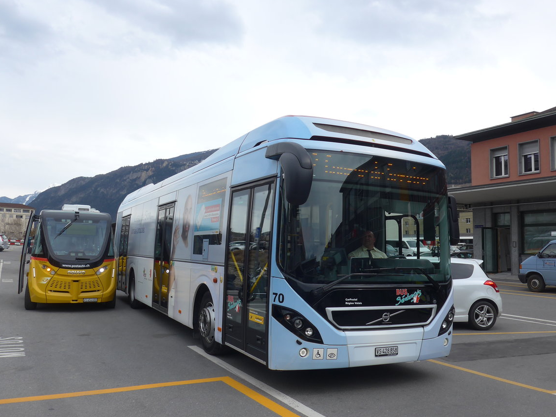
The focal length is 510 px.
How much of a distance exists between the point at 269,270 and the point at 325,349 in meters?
1.00

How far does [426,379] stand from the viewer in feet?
20.3

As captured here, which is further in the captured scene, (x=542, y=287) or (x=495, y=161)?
(x=495, y=161)

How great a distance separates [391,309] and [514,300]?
41.0 ft

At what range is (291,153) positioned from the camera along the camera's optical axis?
5.10 meters

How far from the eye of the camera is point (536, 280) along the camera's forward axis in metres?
19.3

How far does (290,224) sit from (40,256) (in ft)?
28.1

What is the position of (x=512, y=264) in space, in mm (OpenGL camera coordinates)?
(12774, -3058, -27680)

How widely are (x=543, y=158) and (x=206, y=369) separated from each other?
86.3 feet

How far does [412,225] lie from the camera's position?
6.12m

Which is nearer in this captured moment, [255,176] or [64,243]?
[255,176]

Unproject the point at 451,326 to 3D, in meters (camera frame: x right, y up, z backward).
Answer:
(2.07, -1.41, -6.10)

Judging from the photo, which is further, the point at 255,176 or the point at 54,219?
the point at 54,219

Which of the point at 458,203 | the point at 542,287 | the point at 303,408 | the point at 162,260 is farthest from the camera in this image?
the point at 458,203

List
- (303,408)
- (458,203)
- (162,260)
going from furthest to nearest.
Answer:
(458,203) → (162,260) → (303,408)

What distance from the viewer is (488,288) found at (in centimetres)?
1026

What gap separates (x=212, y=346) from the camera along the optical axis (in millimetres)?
7186

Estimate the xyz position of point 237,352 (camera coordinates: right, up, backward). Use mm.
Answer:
(-597, -2140, -7596)

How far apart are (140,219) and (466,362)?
8.18 meters

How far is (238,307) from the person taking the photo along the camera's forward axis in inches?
244

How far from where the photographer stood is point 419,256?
587cm

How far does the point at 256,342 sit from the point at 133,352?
2711mm

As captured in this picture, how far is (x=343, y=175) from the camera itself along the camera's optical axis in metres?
5.56
